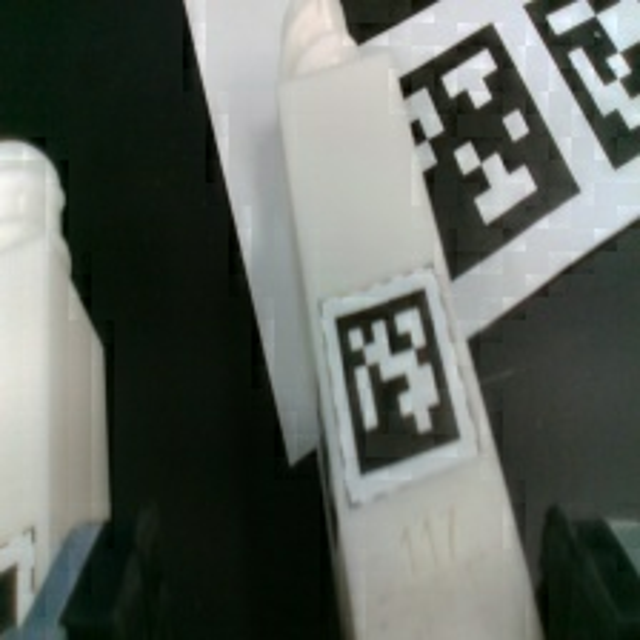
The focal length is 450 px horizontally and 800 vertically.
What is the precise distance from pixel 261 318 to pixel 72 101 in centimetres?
8.5

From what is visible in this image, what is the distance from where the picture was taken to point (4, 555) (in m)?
0.083

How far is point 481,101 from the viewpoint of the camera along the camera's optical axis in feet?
0.502

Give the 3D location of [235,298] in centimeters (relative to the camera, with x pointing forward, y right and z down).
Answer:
(13.2, -2.6, -0.3)

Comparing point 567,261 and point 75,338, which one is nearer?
point 75,338

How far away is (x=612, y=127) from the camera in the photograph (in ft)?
0.489

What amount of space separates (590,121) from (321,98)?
9.5cm

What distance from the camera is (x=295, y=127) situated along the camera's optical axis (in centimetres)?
11.3

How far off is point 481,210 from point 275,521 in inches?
3.21

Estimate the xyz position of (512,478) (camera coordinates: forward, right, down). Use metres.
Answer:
(0.115, 0.048, 0.023)

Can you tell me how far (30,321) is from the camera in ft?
0.319

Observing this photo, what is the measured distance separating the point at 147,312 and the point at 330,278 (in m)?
0.061

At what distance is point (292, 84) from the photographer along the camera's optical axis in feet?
0.384

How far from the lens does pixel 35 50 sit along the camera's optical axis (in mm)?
165

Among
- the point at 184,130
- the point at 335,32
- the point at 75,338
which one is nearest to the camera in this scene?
the point at 75,338

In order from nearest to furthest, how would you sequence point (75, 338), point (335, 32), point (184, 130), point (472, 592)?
point (472, 592) → point (75, 338) → point (335, 32) → point (184, 130)

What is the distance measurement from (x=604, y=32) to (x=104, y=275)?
17.6 cm

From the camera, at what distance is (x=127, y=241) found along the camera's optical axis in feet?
0.453

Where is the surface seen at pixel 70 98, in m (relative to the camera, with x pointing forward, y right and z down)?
(0.157, -0.088, -0.042)

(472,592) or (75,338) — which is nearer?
(472,592)

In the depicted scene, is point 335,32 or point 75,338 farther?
point 335,32

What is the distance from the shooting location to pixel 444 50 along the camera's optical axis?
0.528 feet

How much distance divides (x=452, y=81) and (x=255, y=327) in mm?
84
